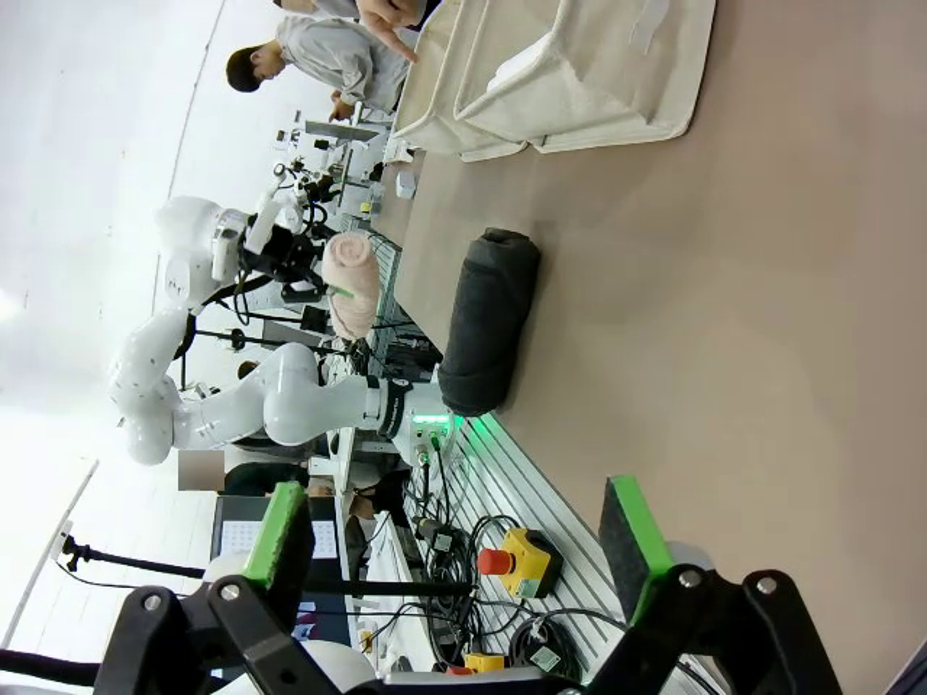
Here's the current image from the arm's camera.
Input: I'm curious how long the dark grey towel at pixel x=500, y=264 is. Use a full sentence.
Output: The physical length of the dark grey towel at pixel x=500, y=264 comes to roughly 207 millimeters.
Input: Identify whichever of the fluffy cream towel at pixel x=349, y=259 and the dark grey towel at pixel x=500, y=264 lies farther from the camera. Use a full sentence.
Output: Given the fluffy cream towel at pixel x=349, y=259 and the dark grey towel at pixel x=500, y=264, the farther one from the lens is the fluffy cream towel.
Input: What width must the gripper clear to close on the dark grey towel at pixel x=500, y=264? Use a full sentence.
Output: A grasp on the dark grey towel at pixel x=500, y=264 requires a jaw opening of about 77 millimeters.
